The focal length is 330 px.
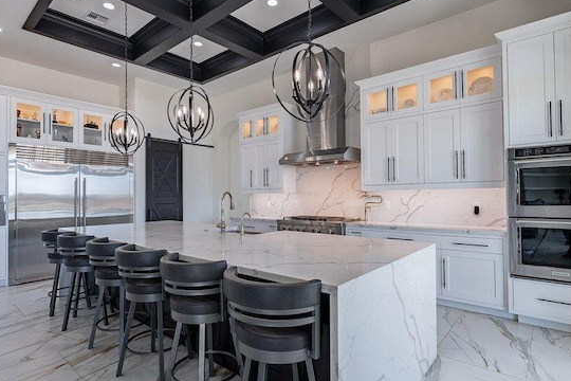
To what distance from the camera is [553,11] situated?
3.48 metres

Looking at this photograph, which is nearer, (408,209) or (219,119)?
(408,209)

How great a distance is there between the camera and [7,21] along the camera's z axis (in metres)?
3.99

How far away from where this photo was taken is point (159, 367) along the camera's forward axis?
7.39ft

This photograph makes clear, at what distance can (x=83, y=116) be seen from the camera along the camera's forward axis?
5.36 meters

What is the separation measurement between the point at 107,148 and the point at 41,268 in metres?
2.10

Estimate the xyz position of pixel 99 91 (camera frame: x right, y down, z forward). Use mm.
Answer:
(-3492, -1857, 6133)

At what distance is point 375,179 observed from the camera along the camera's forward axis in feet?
14.4

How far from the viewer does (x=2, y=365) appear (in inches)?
94.9

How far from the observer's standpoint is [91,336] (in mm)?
2626

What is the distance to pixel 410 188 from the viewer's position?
13.5 ft

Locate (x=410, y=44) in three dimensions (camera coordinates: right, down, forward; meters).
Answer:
(1.68, -1.95, 4.46)

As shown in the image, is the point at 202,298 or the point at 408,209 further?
the point at 408,209

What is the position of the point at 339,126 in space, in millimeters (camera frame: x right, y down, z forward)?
(820, -967, 4995)

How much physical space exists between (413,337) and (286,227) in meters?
3.13

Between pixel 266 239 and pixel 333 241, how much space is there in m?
0.57

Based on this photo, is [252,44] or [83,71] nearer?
[252,44]

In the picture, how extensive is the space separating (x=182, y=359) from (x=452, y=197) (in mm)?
3490

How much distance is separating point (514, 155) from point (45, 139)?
6101mm

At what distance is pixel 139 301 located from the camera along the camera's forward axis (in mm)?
2185

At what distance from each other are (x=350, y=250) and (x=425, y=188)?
2180 mm

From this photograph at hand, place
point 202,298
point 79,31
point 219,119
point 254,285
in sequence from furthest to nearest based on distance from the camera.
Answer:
1. point 219,119
2. point 79,31
3. point 202,298
4. point 254,285

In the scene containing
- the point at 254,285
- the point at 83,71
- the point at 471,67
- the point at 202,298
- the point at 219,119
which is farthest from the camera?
the point at 219,119
